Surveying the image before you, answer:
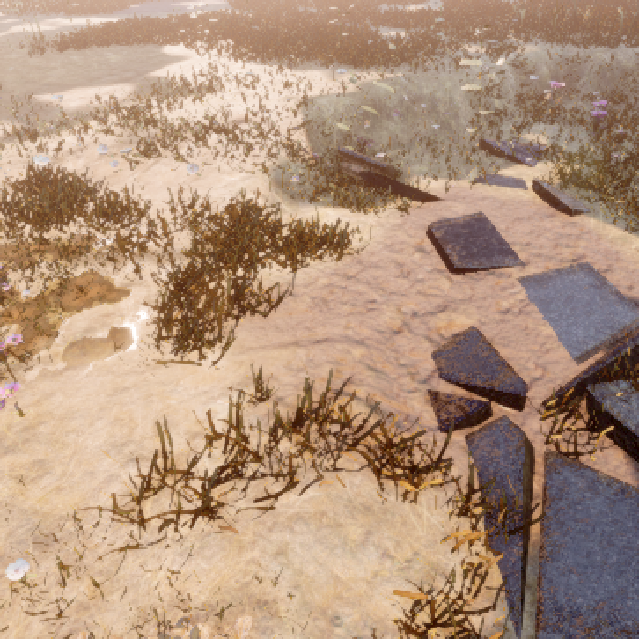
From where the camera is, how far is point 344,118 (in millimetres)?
11335

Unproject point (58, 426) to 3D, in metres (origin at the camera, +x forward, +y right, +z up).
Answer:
(5.45, -2.23, -0.88)

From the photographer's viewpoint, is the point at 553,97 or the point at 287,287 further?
the point at 553,97

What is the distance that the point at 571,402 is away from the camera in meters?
5.03

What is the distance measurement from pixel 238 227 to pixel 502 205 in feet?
14.3

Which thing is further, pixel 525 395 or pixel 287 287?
pixel 287 287

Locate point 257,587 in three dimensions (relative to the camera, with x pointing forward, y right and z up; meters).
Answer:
(4.09, -0.37, -1.72)

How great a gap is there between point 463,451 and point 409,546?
1.07 m

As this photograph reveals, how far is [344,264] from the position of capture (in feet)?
25.9

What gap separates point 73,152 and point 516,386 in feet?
31.2

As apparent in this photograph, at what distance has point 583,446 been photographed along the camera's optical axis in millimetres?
4806

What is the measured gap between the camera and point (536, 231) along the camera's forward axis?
26.9 ft

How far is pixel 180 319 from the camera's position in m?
6.61

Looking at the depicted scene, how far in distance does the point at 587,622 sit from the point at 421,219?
20.5ft

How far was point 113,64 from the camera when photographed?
16029 millimetres

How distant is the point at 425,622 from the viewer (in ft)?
13.3

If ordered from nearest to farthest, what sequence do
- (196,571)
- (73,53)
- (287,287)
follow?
(196,571) < (287,287) < (73,53)

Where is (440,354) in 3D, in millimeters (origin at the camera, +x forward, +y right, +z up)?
(6172, 1356, -358)

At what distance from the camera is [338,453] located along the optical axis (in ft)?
15.0

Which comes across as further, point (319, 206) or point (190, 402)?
point (319, 206)

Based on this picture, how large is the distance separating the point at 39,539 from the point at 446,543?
2949 mm

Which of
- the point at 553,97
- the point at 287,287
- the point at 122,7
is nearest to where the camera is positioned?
the point at 287,287

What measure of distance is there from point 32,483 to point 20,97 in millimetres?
12596
